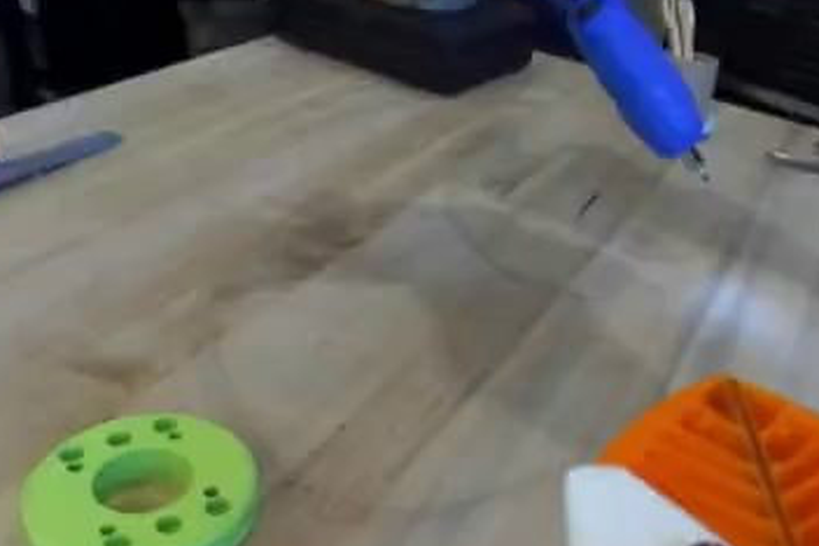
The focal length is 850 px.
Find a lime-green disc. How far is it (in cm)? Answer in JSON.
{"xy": [141, 493], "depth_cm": 36.2}
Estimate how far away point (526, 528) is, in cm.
38.2
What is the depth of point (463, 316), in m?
0.514
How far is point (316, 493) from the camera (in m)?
0.381
